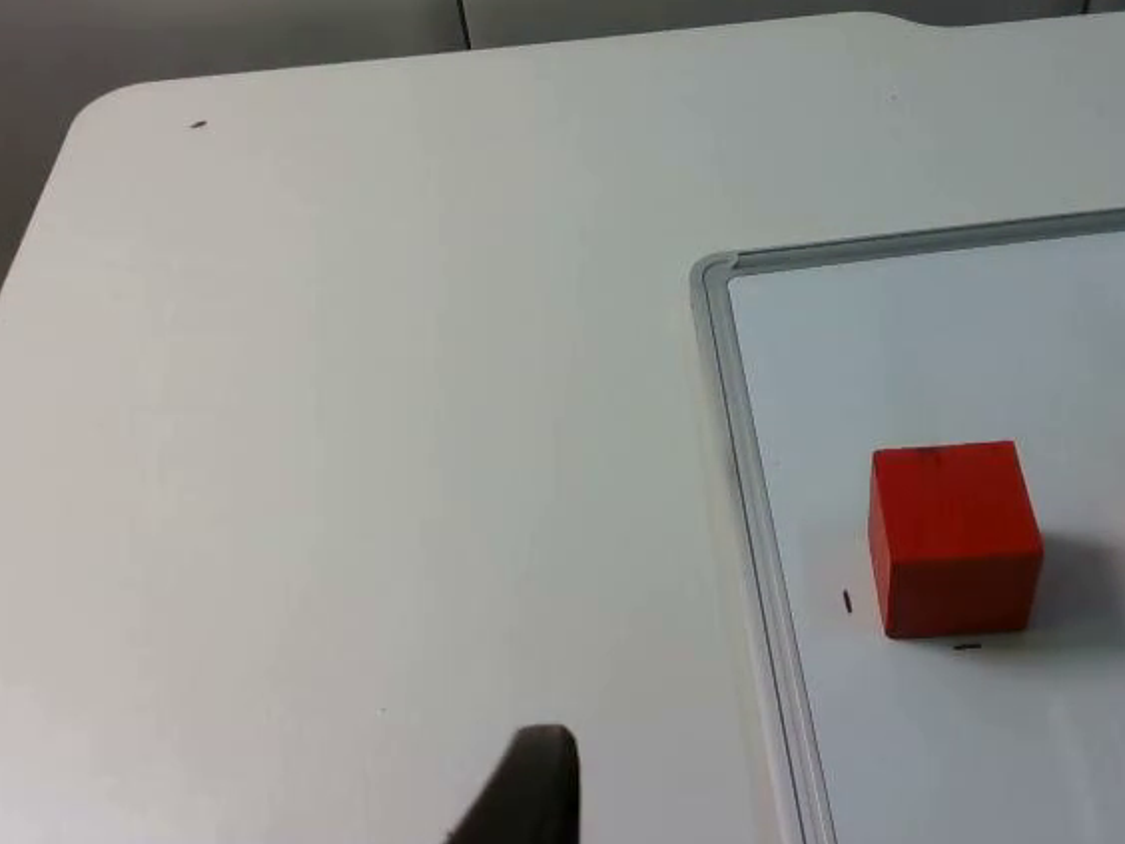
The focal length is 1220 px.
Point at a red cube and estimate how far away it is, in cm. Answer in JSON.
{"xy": [954, 539], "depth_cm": 41.0}
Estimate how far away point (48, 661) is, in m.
0.478
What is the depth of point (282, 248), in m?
0.640
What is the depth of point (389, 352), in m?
0.580
